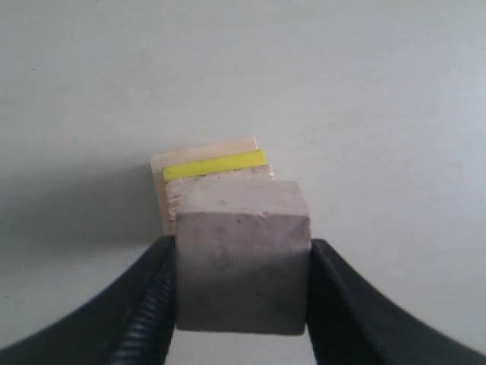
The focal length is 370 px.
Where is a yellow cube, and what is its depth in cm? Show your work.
Pixel: (214, 164)
Edges: (162, 174), (263, 156)
Apparent size = sqrt((263 - 162)^2 + (174 - 156)^2) = 103 px
Real size ≈ 6.0 cm
Distance from the camera = focal length * real size / apparent size = 370 * 6.0 / 103 = 21.6 cm
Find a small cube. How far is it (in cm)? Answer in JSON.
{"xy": [244, 258], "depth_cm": 10.5}
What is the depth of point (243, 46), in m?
0.365
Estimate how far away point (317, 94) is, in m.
0.373
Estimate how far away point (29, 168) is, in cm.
33.7
